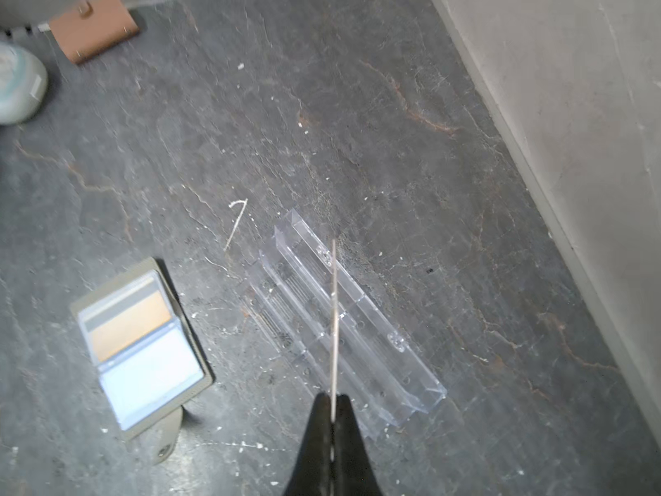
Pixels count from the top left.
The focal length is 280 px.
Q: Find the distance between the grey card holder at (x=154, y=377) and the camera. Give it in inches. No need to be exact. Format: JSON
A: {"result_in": 12}
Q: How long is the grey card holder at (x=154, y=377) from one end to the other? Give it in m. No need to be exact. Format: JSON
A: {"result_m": 0.18}
